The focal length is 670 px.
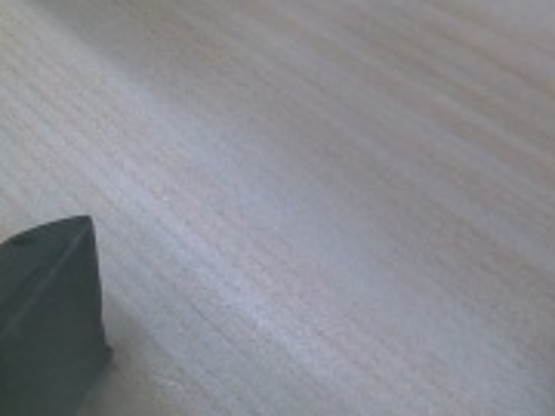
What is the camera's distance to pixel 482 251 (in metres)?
0.138

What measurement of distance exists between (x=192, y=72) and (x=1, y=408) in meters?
0.111

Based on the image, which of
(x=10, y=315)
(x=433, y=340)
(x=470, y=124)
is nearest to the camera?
(x=10, y=315)

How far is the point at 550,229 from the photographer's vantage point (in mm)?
139

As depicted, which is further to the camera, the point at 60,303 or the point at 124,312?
the point at 124,312

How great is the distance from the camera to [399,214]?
0.472 ft

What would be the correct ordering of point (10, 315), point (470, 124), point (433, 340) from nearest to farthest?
point (10, 315) → point (433, 340) → point (470, 124)

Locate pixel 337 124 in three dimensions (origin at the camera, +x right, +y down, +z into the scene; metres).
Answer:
(0.014, -0.019, 0.157)

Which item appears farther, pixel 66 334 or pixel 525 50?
pixel 525 50

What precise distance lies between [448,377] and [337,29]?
0.300 ft

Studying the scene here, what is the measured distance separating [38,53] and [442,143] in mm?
105

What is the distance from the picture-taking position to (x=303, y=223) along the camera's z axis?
14.5cm

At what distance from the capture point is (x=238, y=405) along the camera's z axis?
0.418ft

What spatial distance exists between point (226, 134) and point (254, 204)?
21 millimetres

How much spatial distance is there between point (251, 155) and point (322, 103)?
0.022 meters

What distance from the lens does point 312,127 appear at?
0.157m

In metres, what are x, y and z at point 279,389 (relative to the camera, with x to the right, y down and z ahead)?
(0.001, 0.035, 0.128)

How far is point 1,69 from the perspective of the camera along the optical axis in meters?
0.174

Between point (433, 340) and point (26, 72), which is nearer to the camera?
point (433, 340)

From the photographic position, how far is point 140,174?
0.155 metres

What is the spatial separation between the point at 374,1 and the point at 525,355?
9.8 cm

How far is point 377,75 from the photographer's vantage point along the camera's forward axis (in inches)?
6.40

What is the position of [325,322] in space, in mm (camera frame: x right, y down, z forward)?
(10, 23, 134)
